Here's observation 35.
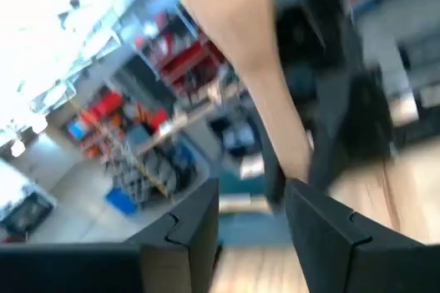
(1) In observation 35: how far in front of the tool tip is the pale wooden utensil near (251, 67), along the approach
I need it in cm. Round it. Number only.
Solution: 4
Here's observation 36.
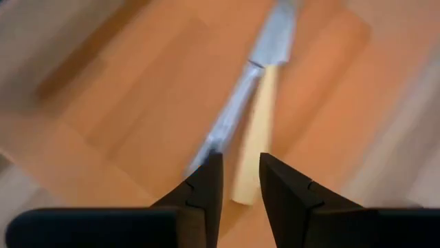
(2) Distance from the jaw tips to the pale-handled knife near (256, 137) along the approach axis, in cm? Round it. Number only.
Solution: 6
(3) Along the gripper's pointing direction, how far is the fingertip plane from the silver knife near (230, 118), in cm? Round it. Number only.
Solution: 6
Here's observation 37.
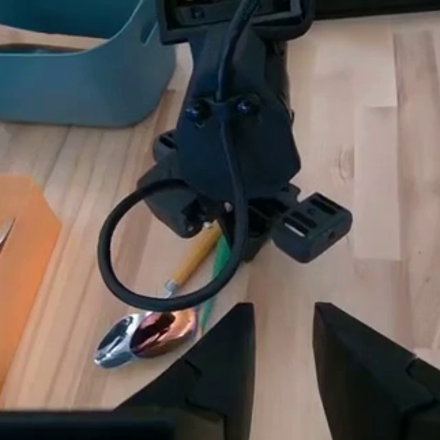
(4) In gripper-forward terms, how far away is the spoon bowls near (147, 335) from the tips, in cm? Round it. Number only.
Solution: 23
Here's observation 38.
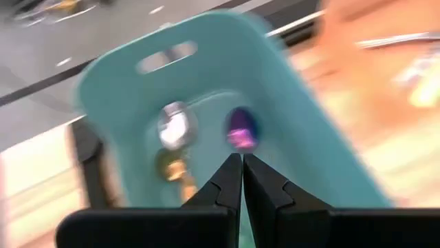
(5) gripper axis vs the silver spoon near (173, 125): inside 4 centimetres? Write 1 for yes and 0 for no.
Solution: 0
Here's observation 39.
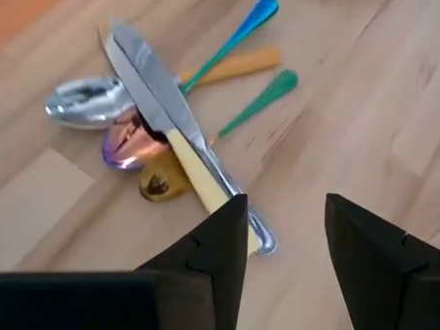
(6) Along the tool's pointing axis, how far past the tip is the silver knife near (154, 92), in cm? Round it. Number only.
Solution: 15
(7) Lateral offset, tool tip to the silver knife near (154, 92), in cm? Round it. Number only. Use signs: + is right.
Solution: -9
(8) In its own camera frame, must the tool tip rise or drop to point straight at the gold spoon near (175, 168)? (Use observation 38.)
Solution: down
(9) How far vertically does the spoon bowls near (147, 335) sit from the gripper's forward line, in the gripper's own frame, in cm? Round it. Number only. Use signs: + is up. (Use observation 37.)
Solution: -14
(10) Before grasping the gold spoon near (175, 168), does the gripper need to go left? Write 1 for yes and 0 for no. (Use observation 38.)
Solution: 1
